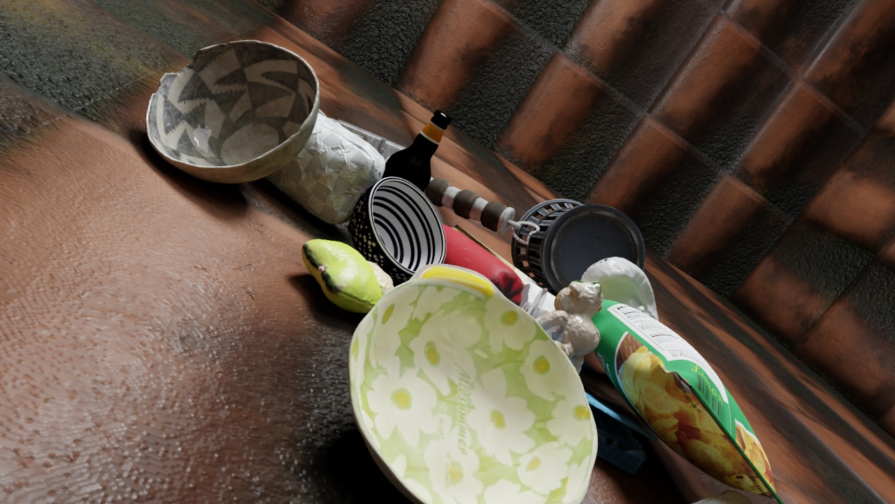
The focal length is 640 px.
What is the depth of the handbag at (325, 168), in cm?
77.9
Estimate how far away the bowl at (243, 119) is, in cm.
68.4
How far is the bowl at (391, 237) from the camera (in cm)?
73.2
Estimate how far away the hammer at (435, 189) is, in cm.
90.4
